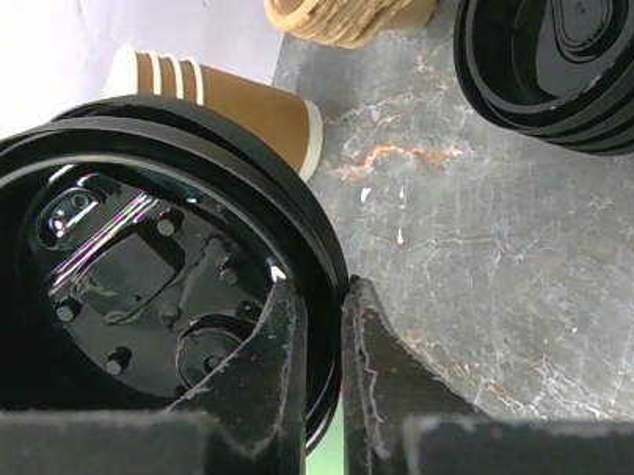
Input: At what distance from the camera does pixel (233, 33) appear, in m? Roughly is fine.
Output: 0.60 m.
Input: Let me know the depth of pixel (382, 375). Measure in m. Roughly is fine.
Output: 0.09 m.
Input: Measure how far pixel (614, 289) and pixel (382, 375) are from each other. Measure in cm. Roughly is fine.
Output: 19 cm.
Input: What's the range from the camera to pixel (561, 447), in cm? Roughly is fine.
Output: 3 cm.
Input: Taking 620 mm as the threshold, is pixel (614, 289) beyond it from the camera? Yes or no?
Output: No.
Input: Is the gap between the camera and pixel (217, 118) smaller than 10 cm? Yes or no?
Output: No.
